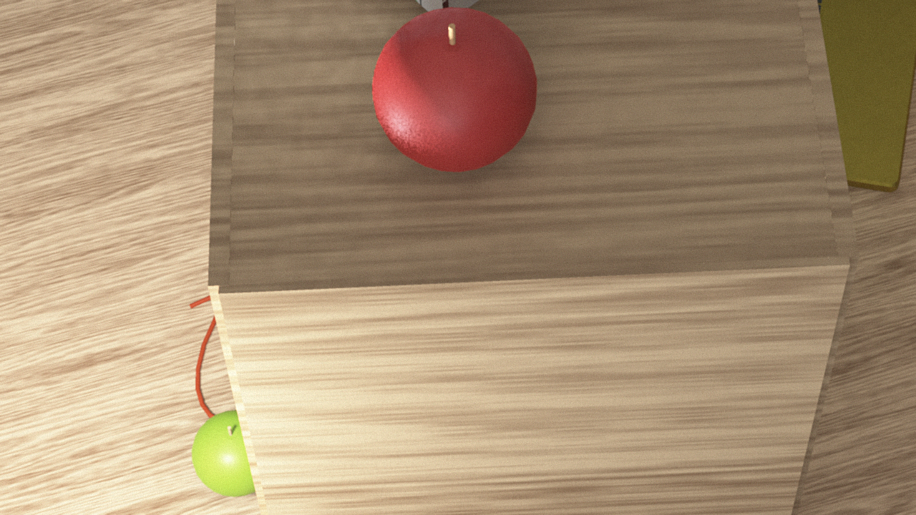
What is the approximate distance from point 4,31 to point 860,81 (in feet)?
2.39

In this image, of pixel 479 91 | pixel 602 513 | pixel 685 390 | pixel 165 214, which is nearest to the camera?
pixel 479 91

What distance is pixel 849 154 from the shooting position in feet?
5.76

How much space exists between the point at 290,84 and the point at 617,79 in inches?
5.44

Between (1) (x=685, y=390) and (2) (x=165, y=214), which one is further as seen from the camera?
(2) (x=165, y=214)

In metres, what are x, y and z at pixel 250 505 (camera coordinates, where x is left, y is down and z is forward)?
(0.155, 0.185, 1.612)

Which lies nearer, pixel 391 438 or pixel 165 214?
pixel 391 438

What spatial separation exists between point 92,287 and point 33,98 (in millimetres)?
200

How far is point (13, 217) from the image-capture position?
1.76 m

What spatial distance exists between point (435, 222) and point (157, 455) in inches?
31.86

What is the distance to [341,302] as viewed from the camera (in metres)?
0.87

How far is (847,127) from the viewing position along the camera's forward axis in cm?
177.0

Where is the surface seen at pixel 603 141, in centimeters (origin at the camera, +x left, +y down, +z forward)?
(-6.0, -4.8, 89.4)

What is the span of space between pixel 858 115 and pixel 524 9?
0.90m

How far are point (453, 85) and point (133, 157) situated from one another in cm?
98.4

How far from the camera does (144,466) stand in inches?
64.25

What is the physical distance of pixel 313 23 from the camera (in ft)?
3.06

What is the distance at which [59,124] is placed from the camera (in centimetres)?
180.8

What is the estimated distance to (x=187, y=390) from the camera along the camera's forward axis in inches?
65.60

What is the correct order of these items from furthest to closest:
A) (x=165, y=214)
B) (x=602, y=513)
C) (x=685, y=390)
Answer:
(x=165, y=214)
(x=602, y=513)
(x=685, y=390)

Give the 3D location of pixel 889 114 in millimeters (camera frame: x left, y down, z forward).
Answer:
(-354, -118, 1776)

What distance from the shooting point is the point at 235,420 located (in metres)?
1.59
